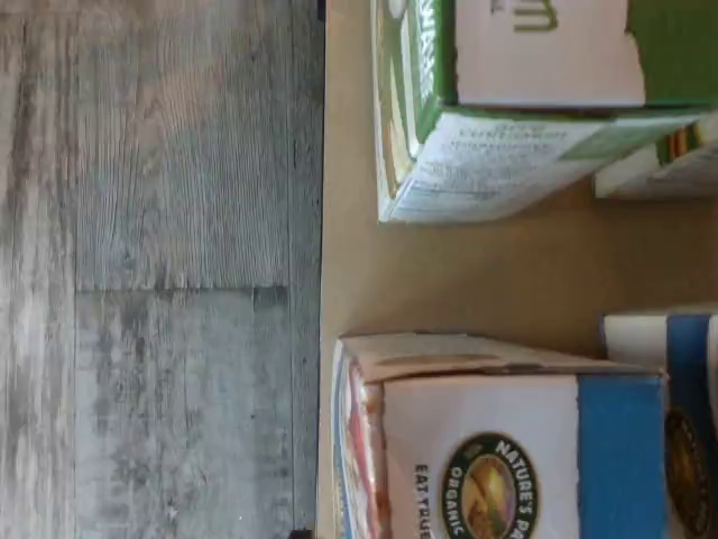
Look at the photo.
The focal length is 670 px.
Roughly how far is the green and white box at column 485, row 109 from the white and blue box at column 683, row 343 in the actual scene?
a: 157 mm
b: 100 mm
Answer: a
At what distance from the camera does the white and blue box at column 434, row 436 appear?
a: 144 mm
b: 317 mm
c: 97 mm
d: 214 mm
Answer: a
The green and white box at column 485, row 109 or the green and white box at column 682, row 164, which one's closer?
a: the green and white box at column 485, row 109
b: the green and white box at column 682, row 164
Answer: a
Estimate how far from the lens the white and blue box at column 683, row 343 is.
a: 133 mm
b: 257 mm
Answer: b
